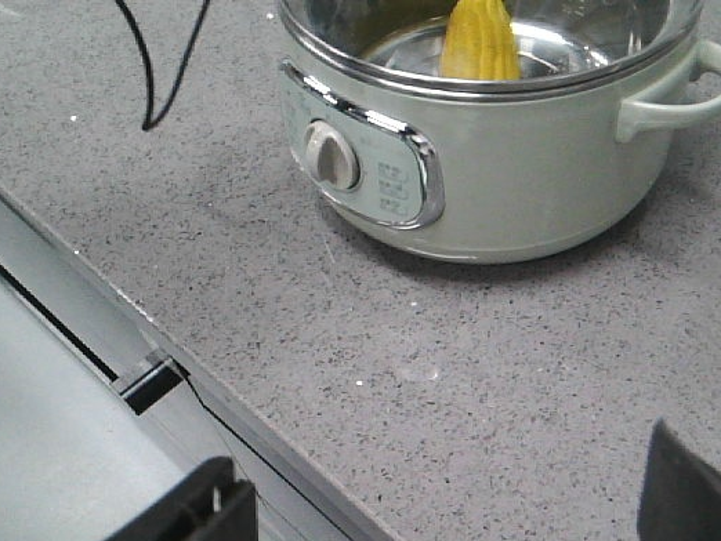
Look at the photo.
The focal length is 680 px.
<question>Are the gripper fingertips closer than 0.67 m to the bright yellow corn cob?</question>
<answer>yes</answer>
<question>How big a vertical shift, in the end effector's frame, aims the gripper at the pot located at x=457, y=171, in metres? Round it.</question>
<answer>up: 0.02 m</answer>
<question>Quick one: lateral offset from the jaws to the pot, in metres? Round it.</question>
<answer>right: 0.01 m</answer>
